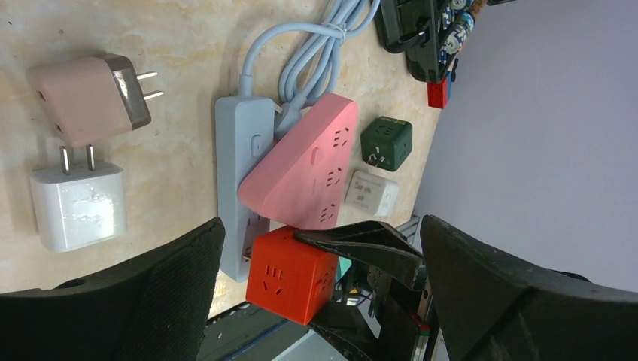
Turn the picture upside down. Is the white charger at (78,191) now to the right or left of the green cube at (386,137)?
right

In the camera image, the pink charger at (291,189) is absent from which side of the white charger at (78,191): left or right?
left

